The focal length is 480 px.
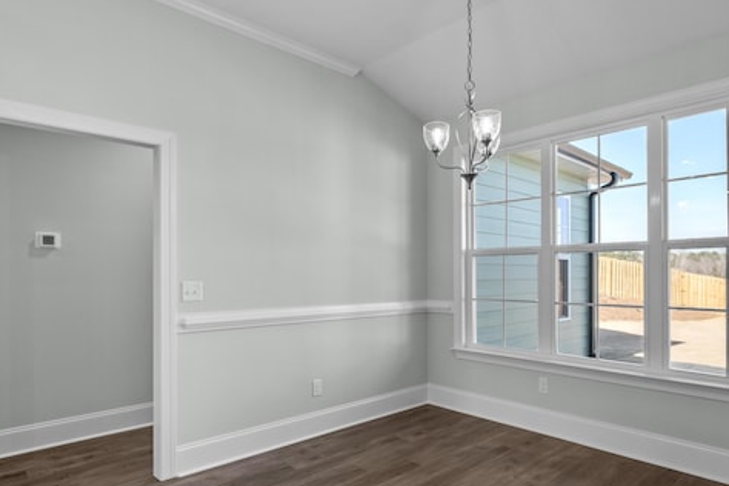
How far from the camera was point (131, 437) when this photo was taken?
3.87m

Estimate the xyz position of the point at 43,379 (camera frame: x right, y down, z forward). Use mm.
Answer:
(-2385, 1028, 3732)

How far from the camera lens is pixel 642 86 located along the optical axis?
10.6ft

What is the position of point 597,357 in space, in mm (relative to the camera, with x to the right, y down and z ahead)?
(1762, 865, 3427)

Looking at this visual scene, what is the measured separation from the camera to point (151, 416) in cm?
422

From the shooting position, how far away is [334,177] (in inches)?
158

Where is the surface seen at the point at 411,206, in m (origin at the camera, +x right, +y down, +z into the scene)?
(0.46, -0.34, 4.59)

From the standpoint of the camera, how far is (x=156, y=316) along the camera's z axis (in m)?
3.15

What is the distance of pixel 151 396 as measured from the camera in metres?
4.25

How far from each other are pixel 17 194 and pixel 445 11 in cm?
331

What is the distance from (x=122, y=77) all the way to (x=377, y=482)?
9.59 feet

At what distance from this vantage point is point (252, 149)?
357 cm

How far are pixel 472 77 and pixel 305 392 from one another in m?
2.86

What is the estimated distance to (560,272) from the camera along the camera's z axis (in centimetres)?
372

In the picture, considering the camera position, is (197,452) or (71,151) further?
(71,151)

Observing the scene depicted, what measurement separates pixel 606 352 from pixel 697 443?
2.61 ft

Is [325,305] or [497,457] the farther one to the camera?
[325,305]

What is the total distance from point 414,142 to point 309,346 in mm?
2175

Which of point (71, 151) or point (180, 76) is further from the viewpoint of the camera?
point (71, 151)

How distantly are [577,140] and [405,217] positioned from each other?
164 centimetres

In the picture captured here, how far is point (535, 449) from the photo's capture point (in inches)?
131
